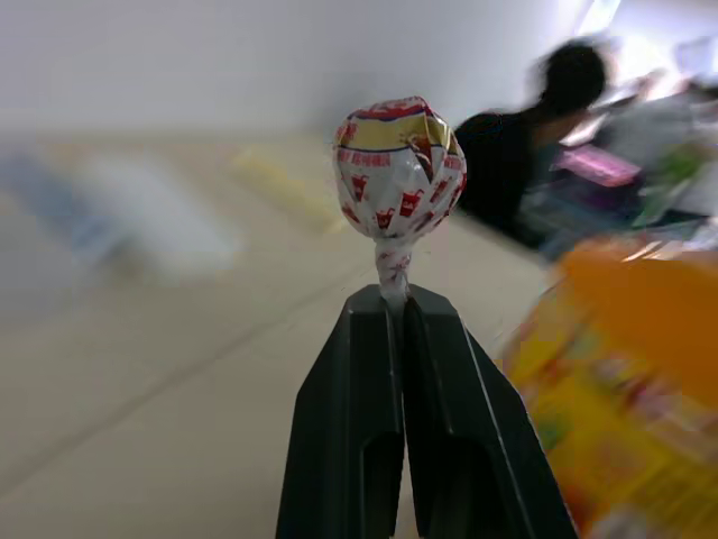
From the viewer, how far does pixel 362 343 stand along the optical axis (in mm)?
71

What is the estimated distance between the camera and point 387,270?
0.294 feet

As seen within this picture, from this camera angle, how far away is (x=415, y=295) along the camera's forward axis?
0.088 meters

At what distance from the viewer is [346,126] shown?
94mm

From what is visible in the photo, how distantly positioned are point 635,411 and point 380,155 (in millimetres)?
164

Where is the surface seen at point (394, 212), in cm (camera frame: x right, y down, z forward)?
(0.7, -1.1, 8.7)

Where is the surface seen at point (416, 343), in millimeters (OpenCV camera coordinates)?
(10, 12, 74)

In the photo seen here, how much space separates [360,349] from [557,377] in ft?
0.542

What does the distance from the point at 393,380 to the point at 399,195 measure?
0.038 m

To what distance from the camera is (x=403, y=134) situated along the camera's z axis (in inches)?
3.43

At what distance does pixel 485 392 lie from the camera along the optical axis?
6.5 cm

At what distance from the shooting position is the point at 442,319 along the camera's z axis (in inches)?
3.07

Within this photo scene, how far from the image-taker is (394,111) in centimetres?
9.1

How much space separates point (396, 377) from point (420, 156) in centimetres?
4.4

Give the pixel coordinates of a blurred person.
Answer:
[527, 135]
